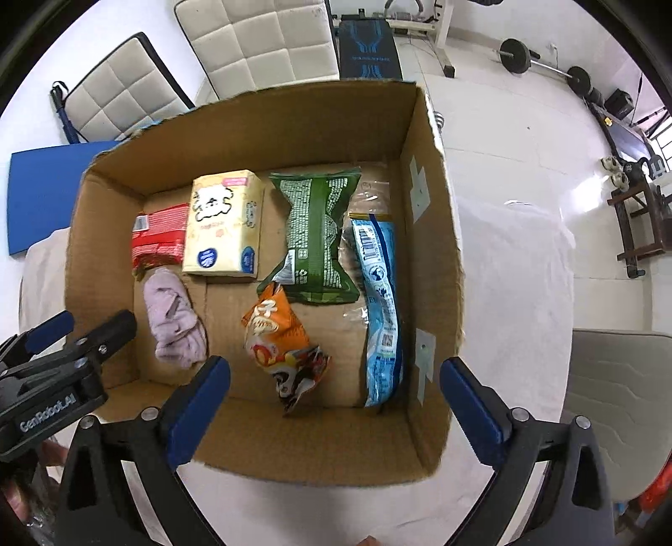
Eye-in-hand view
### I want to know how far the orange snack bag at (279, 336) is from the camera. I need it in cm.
That's 18.4 centimeters.

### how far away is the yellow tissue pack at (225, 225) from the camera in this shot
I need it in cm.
About 19.8 centimeters from the camera.

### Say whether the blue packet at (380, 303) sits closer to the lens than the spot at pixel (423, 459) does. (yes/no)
No.

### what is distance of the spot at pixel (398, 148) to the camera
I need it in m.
Around 0.203 meters.

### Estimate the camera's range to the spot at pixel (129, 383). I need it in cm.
Somewhere near 22.3 centimeters.

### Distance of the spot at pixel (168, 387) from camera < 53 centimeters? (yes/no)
Yes.

